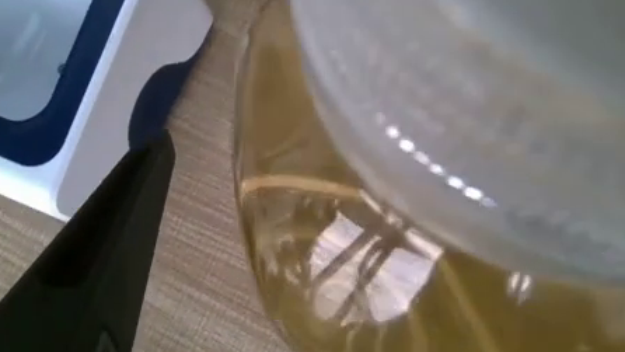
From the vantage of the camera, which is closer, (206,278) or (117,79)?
(117,79)

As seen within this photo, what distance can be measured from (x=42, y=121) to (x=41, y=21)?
1.37 inches

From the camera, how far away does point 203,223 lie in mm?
187

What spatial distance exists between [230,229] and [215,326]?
3.8 centimetres

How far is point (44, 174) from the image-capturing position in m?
0.131

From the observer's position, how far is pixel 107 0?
5.34 inches

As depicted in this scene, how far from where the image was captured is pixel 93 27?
0.444 ft

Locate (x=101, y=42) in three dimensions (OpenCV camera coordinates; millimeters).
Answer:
(-63, -40, 134)

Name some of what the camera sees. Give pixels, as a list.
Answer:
- bottle (442, 197)

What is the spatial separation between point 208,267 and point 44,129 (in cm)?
8.0

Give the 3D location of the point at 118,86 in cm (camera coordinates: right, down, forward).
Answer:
(-6.1, -2.8, 14.2)

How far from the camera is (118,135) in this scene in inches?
5.96

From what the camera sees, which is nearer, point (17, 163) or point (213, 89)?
point (17, 163)

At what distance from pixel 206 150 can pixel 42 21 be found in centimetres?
7.5

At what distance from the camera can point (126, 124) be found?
15.3cm

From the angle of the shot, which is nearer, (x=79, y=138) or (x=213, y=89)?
(x=79, y=138)

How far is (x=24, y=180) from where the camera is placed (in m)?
0.131

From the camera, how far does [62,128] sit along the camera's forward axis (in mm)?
133
